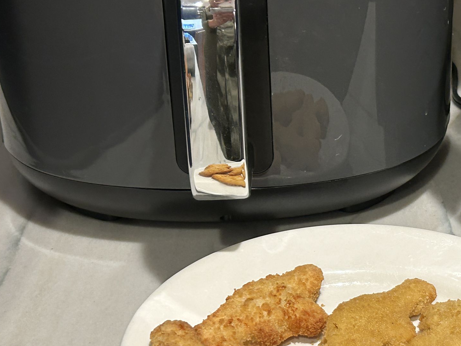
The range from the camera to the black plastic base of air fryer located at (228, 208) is 65 cm.
